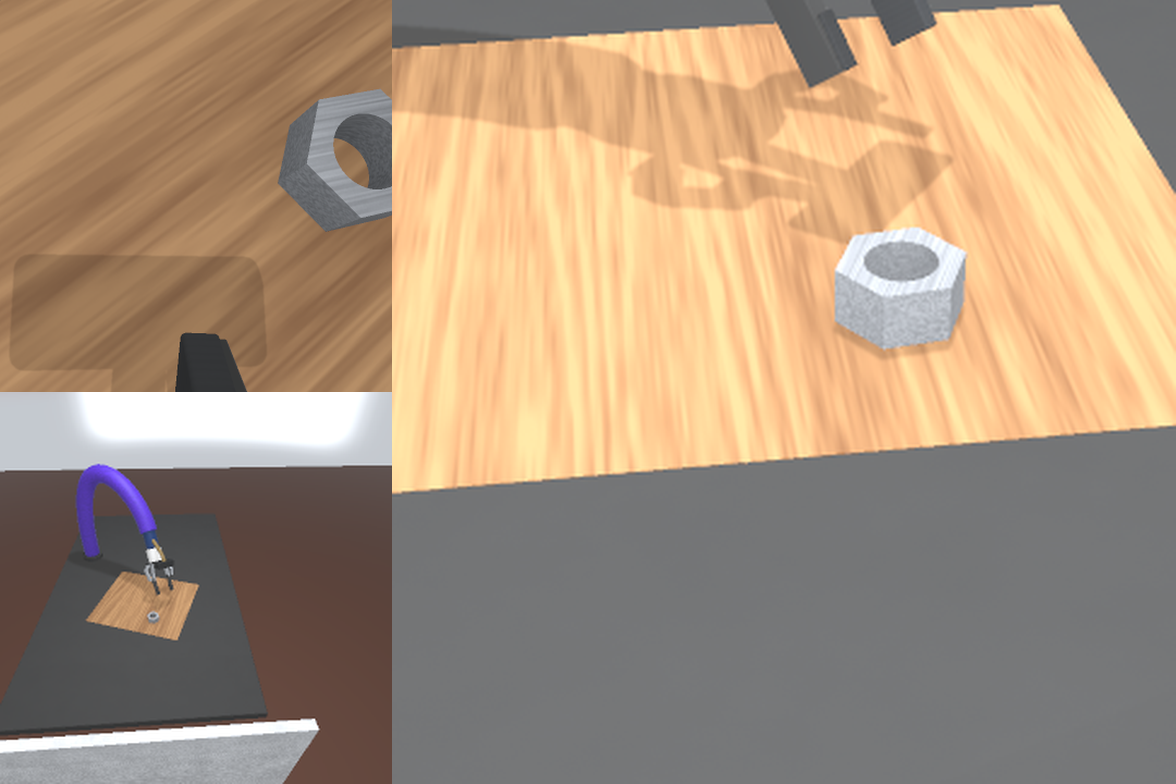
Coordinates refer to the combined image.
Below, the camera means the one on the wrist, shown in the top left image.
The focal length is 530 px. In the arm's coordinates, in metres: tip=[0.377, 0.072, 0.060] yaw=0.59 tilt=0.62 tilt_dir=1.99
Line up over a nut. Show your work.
Nut: at (380, 149)
Going straight down, the gripper lands at: (51, 360)
Error right in the picture ≈ 0.103 m
Error up in the picture ≈ 0.071 m
Picture right, in the arm's axes = (cos(yaw), sin(yaw)) = (cos(0.59), sin(0.59)) = (0.831, 0.556)
Picture up, in the arm's axes = (-sin(yaw), cos(yaw)) = (-0.556, 0.831)
Move = error right · picture right + error up · picture up = 0.103 · (0.831, 0.556) + 0.071 · (-0.556, 0.831) = (0.046, 0.116) m
New position = tip + move = (0.377, 0.072) + (0.046, 0.116) = (0.423, 0.188) m
Distance to move = √(0.046² + 0.116²) = 0.125 m
Lined up already (within 0.02 m)? 0.125 ≥ 0.02, so no
